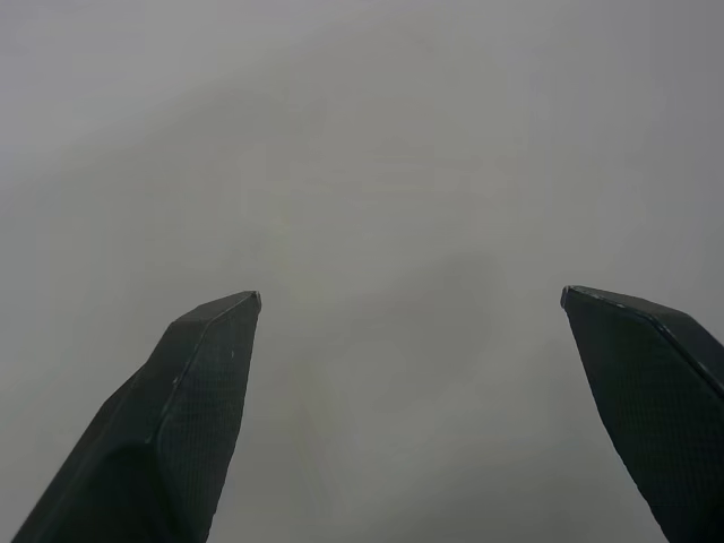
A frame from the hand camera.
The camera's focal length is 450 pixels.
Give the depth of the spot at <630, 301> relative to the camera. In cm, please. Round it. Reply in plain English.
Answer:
From the lens, the spot at <630, 301> is about 8 cm away.
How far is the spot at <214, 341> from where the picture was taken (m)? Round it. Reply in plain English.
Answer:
From where the picture was taken, the spot at <214, 341> is about 0.07 m away.
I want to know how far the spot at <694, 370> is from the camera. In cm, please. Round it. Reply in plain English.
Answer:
The spot at <694, 370> has a depth from the camera of 6 cm.
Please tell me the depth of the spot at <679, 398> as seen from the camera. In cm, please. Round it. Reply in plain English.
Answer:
The spot at <679, 398> appears at a camera distance of 6 cm.
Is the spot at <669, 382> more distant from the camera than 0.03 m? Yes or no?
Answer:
yes
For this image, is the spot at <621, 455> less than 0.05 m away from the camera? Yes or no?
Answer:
no
